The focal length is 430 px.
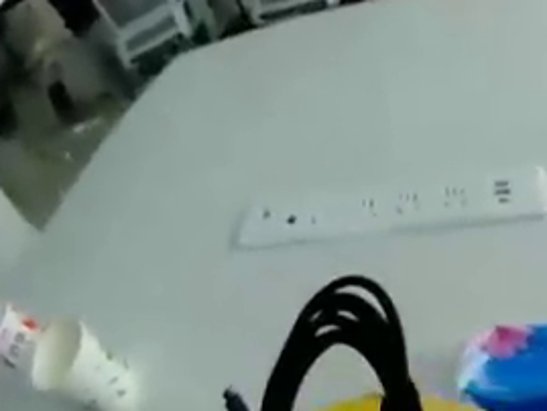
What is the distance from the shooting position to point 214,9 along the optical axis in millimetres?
3374

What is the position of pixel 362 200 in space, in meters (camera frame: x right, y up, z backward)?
(0.082, 0.005, -0.393)

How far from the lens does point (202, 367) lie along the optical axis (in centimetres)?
34.3

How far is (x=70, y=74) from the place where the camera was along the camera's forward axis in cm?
402.0

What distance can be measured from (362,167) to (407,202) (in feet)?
0.246

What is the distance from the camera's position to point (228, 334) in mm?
355

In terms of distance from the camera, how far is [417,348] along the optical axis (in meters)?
0.269

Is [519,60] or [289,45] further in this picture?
[289,45]

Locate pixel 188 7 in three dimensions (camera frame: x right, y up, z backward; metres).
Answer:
(-0.641, 1.290, -2.649)

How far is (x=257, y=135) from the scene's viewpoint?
562 mm

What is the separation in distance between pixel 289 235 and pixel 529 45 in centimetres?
39.5

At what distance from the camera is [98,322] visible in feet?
1.468

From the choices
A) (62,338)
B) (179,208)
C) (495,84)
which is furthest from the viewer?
(179,208)

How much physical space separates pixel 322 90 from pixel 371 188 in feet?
0.753

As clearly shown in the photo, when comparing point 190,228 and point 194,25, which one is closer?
point 190,228

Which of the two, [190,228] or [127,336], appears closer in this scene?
[127,336]

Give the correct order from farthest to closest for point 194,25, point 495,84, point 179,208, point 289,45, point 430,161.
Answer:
1. point 194,25
2. point 289,45
3. point 179,208
4. point 495,84
5. point 430,161

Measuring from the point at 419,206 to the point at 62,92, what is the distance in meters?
4.798

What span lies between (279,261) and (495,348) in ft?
0.677

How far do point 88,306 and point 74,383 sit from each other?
0.187 metres

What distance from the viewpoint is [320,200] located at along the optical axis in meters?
0.419

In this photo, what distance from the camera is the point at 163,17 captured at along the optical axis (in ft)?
7.971

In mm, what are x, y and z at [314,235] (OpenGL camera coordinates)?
(37, -27, -390)
